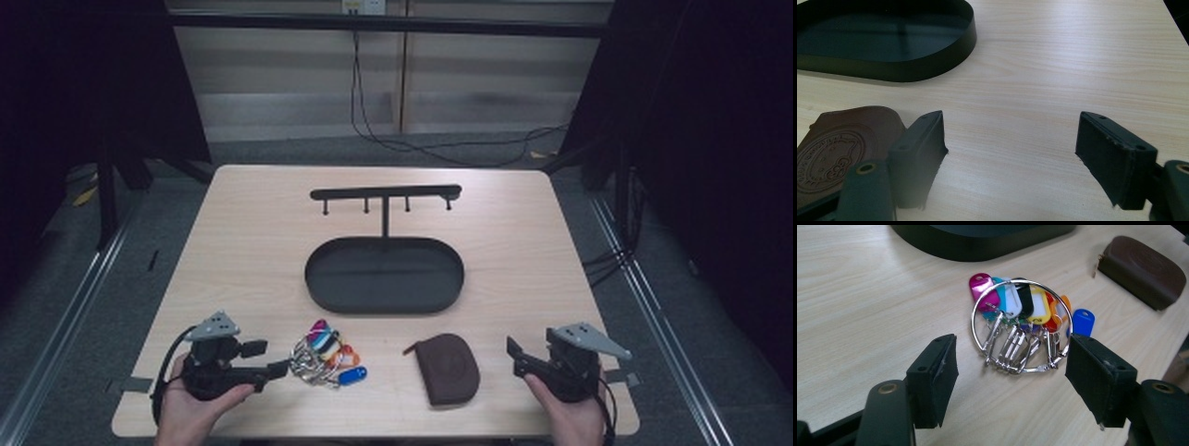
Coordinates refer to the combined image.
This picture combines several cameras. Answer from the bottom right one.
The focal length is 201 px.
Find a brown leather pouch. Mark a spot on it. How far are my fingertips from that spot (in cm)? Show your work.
Where the fingertips would meet: at (1011, 346), depth: about 11.2 cm
Brown leather pouch: at (1143, 269), depth: about 24.0 cm
Forward = object depth - fingertip depth = 24.0 - 11.2 = 12.8 cm
Right of the fingertips: about 17.2 cm
Down from the fingertips: about -8.6 cm
Distance = sqrt(forward^2 + right^2 + down^2) = sqrt(12.8^2 + 17.2^2 + (-8.6)^2) = 23.1 cm
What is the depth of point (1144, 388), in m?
0.062
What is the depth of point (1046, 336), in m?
0.171
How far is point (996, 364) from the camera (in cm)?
15.3
